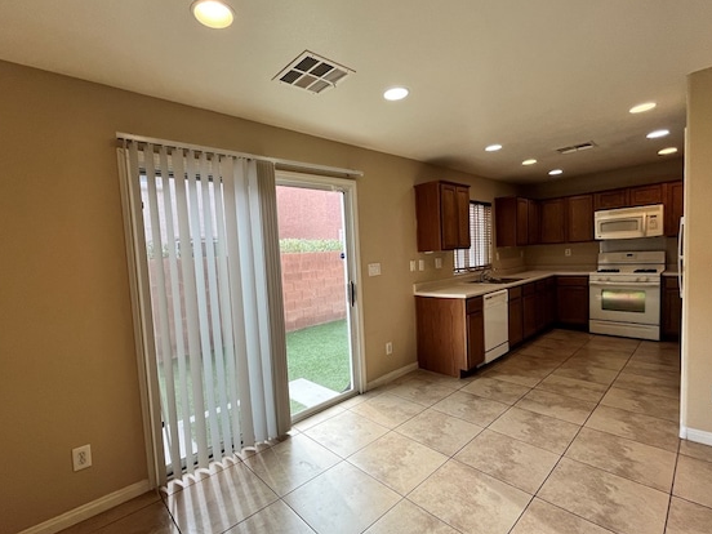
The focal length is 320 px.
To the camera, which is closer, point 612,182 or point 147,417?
point 147,417

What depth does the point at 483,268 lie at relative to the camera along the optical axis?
203 inches

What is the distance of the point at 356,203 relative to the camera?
3.21 m

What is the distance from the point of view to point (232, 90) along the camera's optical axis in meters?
2.02

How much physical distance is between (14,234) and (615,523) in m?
3.30

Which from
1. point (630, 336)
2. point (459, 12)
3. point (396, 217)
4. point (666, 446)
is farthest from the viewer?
point (630, 336)

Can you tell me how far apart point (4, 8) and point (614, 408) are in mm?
4413

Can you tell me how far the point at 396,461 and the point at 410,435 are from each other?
1.09 ft

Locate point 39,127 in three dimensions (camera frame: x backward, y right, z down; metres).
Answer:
(-1.60, -1.65, -0.72)

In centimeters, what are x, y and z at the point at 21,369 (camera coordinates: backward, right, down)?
(-152, -170, 52)

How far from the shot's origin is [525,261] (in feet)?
20.7

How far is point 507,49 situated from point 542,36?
6.3 inches

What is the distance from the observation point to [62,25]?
1359mm

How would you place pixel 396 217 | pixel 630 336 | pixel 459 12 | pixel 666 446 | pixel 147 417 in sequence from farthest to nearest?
pixel 630 336 > pixel 396 217 > pixel 666 446 > pixel 147 417 > pixel 459 12

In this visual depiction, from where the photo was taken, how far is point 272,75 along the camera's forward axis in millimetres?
1891

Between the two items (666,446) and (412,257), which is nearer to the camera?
(666,446)

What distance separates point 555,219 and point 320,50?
5326 mm

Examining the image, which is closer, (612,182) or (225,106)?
(225,106)

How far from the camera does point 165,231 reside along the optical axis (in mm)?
1947

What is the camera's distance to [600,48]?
1.93 metres

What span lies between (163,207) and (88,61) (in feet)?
2.55

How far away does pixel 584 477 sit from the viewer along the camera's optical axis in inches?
77.0

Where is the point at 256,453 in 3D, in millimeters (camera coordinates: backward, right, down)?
(-2277, -738, 1360)
